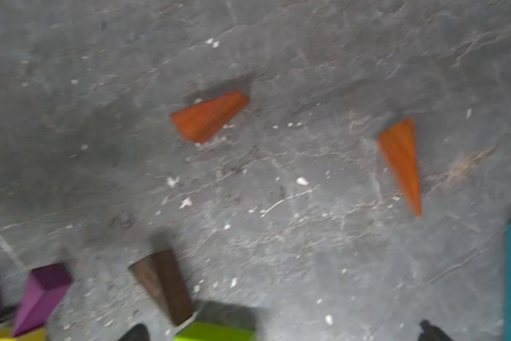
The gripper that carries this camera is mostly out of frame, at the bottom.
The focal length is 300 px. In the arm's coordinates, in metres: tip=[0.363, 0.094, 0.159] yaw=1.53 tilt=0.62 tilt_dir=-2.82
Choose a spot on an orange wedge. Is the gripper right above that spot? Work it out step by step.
Orange wedge: pixel (401, 160)
Where the gripper would land: (336, 257)
Offset right in the picture ≈ 0.047 m
Offset up in the picture ≈ 0.068 m
Picture right, in the arm's axes = (cos(yaw), sin(yaw)) = (cos(1.53), sin(1.53)) = (0.041, 0.999)
Picture up, in the arm's axes = (-sin(yaw), cos(yaw)) = (-0.999, 0.041)
Move = offset right * picture right + offset up * picture up = 0.047 * (0.041, 0.999) + 0.068 * (-0.999, 0.041) = (-0.066, 0.050) m
New position = tip + move = (0.363, 0.094) + (-0.066, 0.050) = (0.297, 0.144) m
Distance to move = sqrt((-0.066)^2 + 0.050^2) = 0.083 m
Lined up (within 0.02 m)? 0.083 >= 0.02, so no
